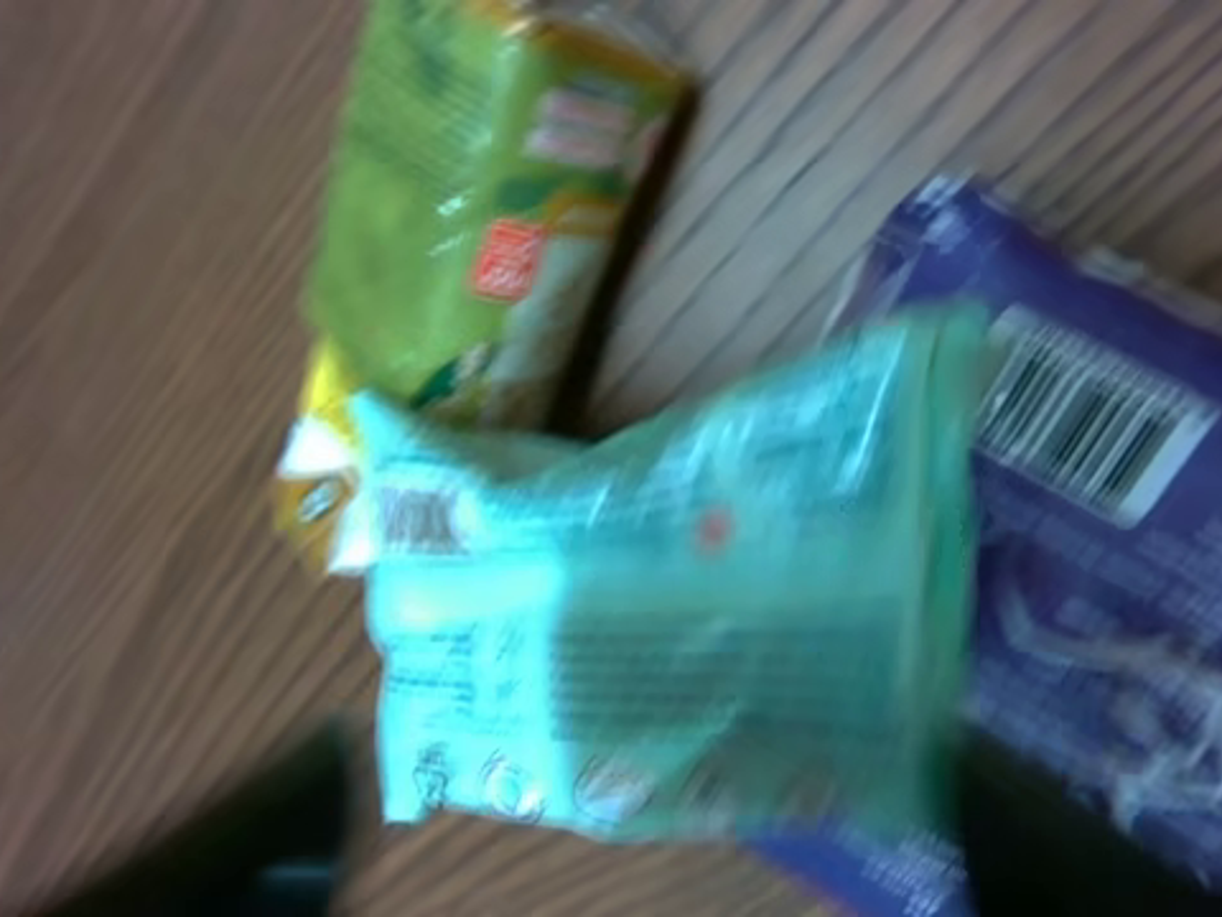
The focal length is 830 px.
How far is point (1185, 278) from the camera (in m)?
0.160
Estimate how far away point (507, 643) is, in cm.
14.4
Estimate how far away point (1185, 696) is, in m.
0.122
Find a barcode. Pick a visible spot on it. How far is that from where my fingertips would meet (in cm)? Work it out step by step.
Where the fingertips would meet: at (644, 758), depth ≈ 9.5 cm
Barcode: at (1098, 424), depth ≈ 12.1 cm
Forward = object depth − fingertip depth = 12.1 − 9.5 = 2.6 cm
Right of the fingertips ≈ 6.7 cm
Down from the fingertips ≈ -3.9 cm
Straight-line distance = √(forward² + right² + down²) = √(2.6² + 6.7² + (-3.9)²) = 8.2 cm
